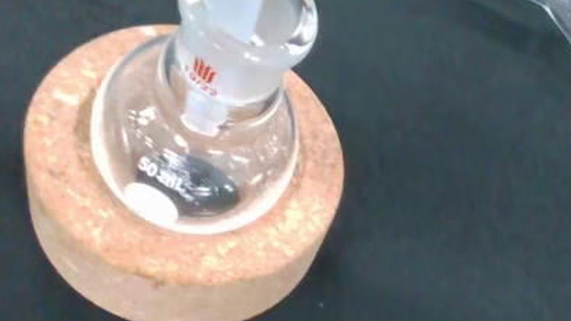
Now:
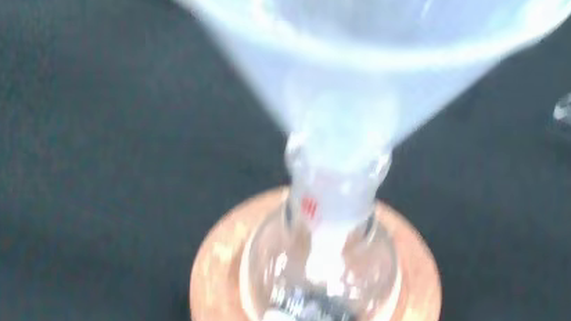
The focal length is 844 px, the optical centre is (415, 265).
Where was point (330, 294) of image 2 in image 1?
[213, 160]
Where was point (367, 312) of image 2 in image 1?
[258, 182]
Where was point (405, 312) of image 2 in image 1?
[302, 182]
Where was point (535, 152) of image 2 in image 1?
[437, 8]
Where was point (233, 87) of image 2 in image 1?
out of view
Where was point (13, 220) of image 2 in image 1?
out of view
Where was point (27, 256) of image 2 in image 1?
out of view
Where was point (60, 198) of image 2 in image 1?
out of view
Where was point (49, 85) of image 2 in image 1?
out of view
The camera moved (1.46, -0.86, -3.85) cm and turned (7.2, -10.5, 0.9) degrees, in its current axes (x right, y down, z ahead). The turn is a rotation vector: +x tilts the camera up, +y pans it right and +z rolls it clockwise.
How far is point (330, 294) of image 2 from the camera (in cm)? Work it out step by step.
In image 1: (213, 160)
Lens distortion: small
Corrected for the turn = (213, 160) rotated by (-7.2, 10.5, -0.9) degrees = (372, 270)
Shift in x = 372 - 330 = 42 px
Pixels from centre = 372 - 415 = -43 px
Depth = (focal length · move right - pixels from centre · move ahead) / shift = (844 · 1.46 - (-43) · (-3.85)) / 42 = (1232.24 - 165.55) / 42 = 1066.69 / 42 = 25.4 cm
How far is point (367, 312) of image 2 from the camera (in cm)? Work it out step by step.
In image 1: (258, 182)
Lens distortion: small
Corrected for the turn = (258, 182) rotated by (-7.2, 10.5, -0.9) degrees = (415, 290)
Shift in x = 415 - 367 = 48 px
Pixels from centre = 415 - 415 = 0 px
Depth = (focal length · move right - pixels from centre · move ahead) / shift = (844 · 1.46 - 0 · (-3.85)) / 48 = (1232.24 - 0) / 48 = 1232.24 / 48 = 25.7 cm
